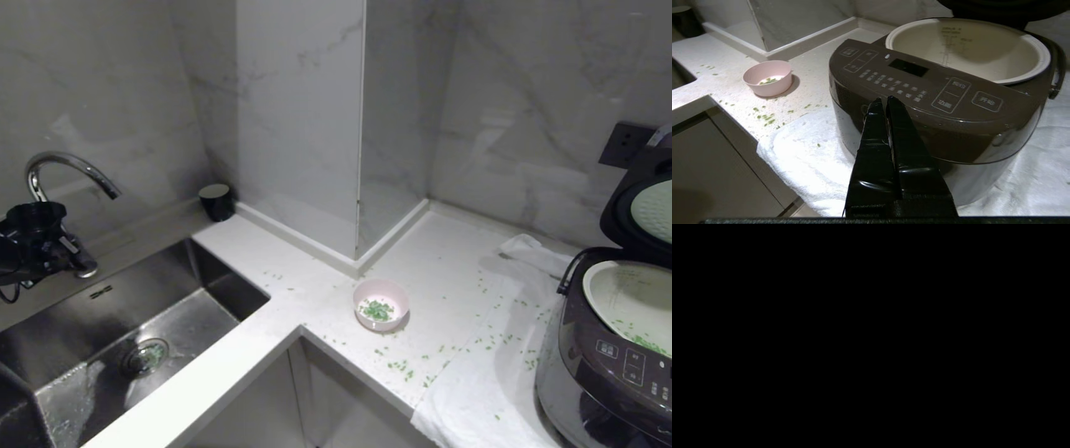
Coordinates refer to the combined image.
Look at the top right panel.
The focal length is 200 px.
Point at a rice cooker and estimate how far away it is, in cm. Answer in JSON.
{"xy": [920, 124], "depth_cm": 16.8}
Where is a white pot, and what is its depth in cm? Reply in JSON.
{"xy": [970, 47], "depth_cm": 40.5}
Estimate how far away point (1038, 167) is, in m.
0.328
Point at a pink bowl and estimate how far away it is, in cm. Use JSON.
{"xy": [768, 77], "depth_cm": 56.0}
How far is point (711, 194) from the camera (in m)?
0.674
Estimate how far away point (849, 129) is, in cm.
24.4
